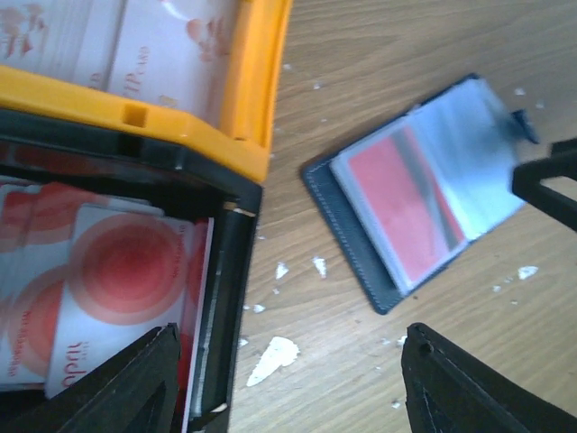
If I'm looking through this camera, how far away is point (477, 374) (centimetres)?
6.5 cm
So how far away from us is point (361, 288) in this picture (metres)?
0.222 m
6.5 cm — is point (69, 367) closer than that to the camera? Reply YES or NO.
NO
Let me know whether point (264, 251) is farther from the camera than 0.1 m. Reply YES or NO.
YES
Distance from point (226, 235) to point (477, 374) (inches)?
4.4 in
